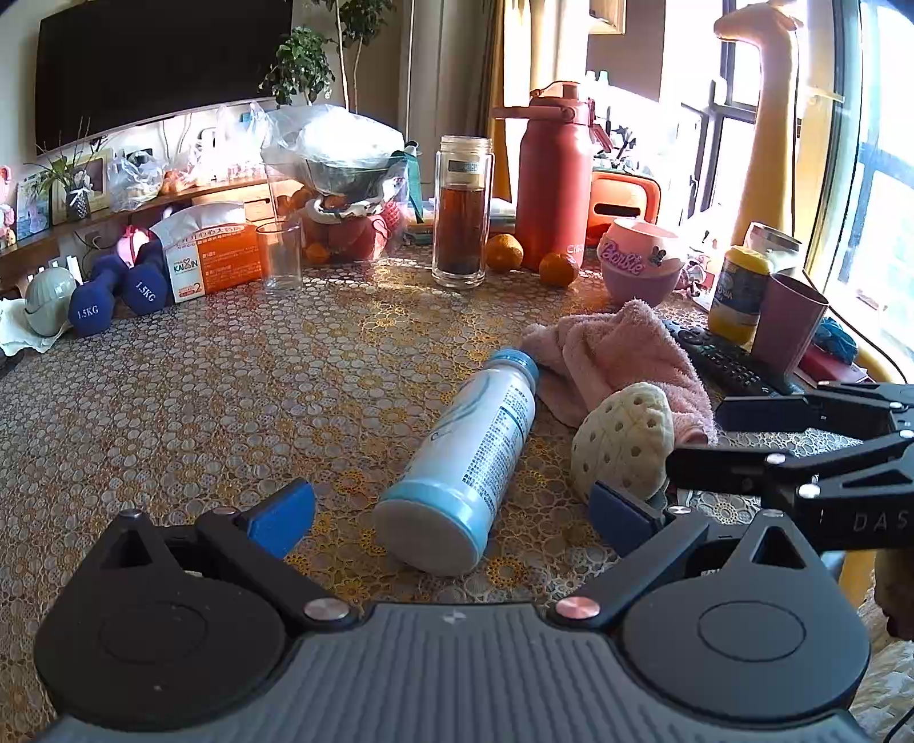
**Question:** What width must the gripper clear to close on the container seen at (x=436, y=517)?
**Answer:** About 4.6 centimetres.

**Question:** Which is closer to the camera if you compare the container seen at (x=436, y=517) and the pink fluffy towel?
**Answer:** The container.

